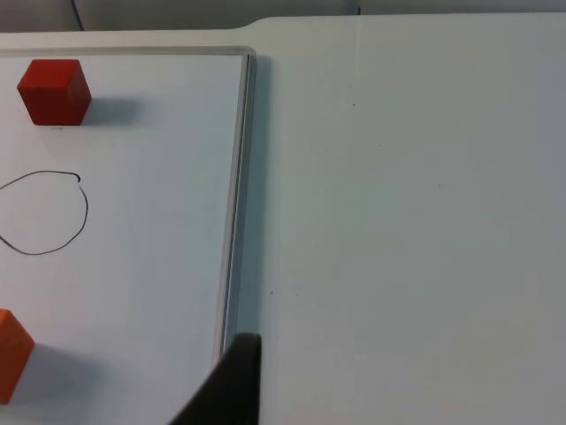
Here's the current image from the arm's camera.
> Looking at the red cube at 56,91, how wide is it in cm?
7.1
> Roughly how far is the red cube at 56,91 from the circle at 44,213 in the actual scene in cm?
13.1
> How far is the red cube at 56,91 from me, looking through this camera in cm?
54.2
